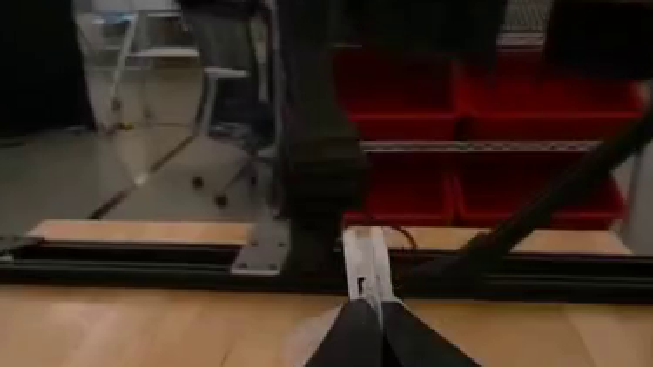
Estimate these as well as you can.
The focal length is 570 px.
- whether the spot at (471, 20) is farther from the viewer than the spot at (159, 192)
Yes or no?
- No.
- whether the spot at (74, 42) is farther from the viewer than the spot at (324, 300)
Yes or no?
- Yes.
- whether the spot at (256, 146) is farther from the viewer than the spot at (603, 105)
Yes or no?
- Yes.
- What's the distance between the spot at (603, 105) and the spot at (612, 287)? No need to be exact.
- 1.6 m.
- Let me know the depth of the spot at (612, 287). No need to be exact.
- 0.5 m.
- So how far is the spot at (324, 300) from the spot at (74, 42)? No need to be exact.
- 4.6 m.
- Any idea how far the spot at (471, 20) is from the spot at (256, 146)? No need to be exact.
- 3.0 m.
